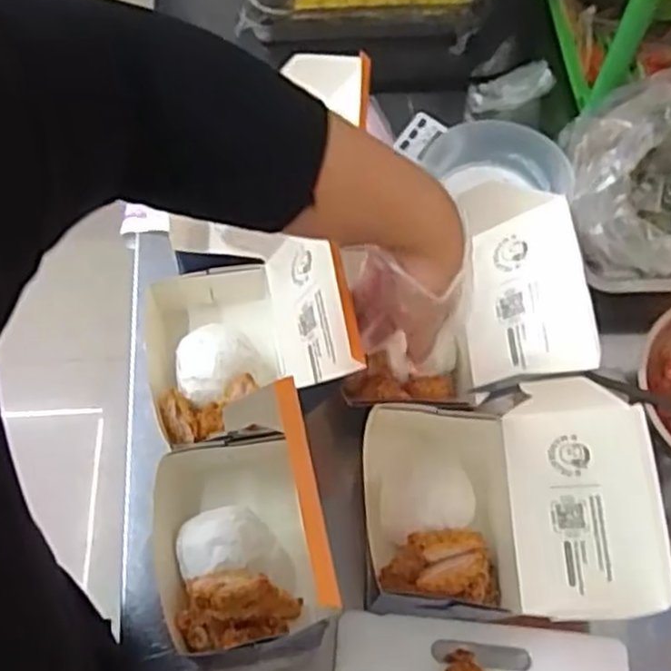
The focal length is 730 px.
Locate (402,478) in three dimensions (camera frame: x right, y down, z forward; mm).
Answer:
(59, 131, 645)

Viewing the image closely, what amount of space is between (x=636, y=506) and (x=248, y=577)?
0.325 meters

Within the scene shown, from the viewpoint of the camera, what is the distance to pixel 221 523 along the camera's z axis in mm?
602

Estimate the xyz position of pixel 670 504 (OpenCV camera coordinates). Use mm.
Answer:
(345, 179, 755)

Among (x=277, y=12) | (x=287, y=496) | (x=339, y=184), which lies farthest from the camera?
(x=277, y=12)

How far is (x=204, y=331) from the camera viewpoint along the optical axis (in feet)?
2.305

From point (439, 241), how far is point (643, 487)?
281mm

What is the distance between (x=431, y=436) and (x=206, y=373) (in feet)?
0.715

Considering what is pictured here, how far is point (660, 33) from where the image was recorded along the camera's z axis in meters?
0.973

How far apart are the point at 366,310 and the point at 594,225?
25.0 cm

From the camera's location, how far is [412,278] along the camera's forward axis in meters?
0.532

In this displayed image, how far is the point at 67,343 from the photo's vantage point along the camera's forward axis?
0.817m

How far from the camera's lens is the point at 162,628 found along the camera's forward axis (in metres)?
0.593

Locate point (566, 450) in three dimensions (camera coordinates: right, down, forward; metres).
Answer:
(0.198, 0.104, 0.634)

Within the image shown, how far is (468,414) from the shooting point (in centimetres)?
66.2

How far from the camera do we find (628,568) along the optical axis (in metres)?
0.575

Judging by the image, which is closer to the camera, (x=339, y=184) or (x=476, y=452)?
(x=339, y=184)

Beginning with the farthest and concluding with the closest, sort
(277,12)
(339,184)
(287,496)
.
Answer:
(277,12)
(287,496)
(339,184)

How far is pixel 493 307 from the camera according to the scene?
697 mm

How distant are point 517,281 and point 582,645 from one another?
327 millimetres

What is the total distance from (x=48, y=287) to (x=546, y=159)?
548mm

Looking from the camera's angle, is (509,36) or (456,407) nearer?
(456,407)

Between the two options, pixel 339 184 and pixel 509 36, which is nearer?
pixel 339 184
